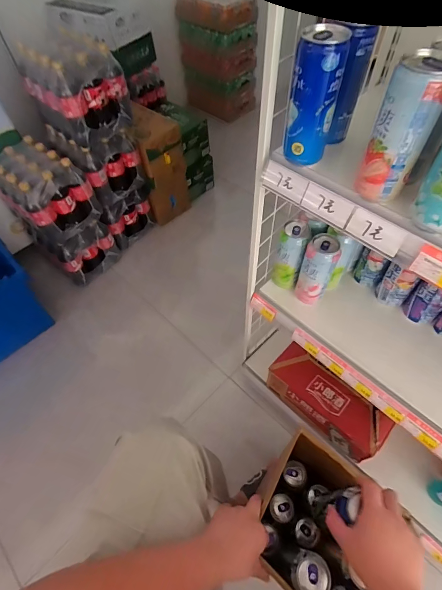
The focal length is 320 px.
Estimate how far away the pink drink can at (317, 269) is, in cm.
68.3
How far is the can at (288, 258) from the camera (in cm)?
71.1
